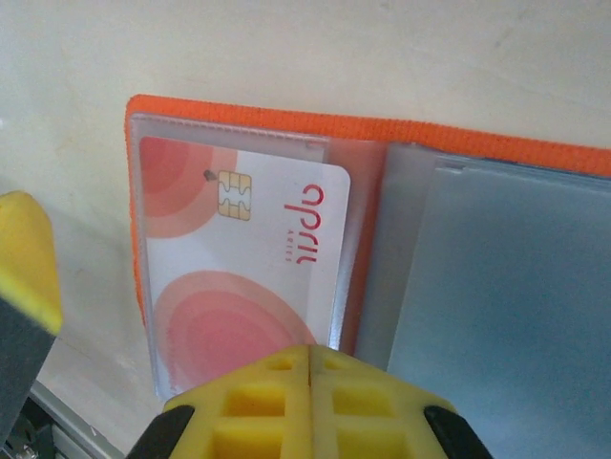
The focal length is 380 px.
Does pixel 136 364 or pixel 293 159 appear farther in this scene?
pixel 136 364

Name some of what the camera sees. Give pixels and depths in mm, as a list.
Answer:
- grey inner leaf [496, 306]: 80 mm
- pale card [240, 258]: 100 mm

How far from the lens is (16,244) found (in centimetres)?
9.7

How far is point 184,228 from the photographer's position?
0.347ft

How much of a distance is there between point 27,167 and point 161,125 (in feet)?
0.350

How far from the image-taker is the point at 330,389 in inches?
2.77

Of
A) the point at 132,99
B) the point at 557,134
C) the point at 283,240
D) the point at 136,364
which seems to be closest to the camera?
the point at 557,134

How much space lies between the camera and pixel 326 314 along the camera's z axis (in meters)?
0.095

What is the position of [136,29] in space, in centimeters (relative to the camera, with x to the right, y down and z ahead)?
(-5.0, -6.0, 11.1)

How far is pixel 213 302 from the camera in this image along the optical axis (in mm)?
109

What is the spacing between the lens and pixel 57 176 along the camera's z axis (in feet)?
0.510

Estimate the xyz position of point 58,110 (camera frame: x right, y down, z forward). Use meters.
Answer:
(-0.093, -0.045, 0.141)

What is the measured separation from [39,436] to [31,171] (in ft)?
0.635

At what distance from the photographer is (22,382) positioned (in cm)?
10.0

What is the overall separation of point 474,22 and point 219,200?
0.068m

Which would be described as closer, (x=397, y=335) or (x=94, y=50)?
(x=397, y=335)

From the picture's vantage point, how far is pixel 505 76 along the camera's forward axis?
7.1cm

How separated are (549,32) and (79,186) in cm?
15.9
